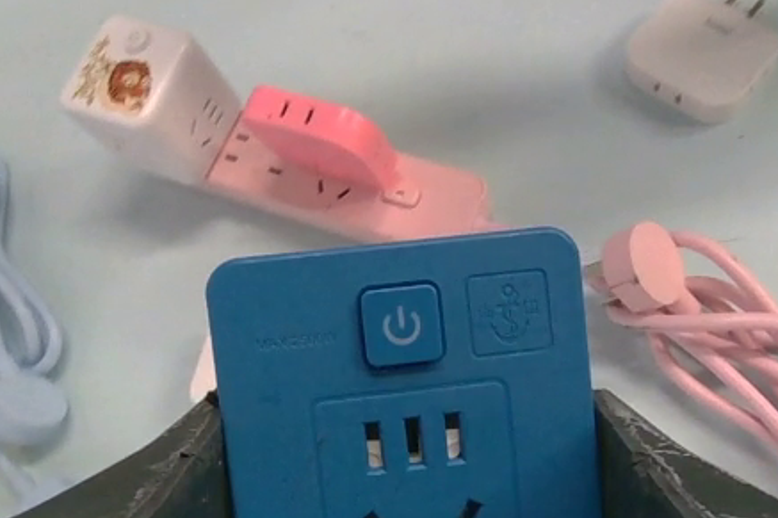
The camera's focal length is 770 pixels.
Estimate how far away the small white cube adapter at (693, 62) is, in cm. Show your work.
Actual size ≈ 6.1 cm
Edges: (659, 100), (742, 10)
Size in the image = √((742 - 659)² + (100 - 10)²) = 122 px
Distance = focal length · actual size / size in the image = 770 · 6.1 / 122 = 38.5 cm
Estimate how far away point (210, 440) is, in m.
0.11
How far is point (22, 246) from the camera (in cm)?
45.1
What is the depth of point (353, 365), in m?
0.12
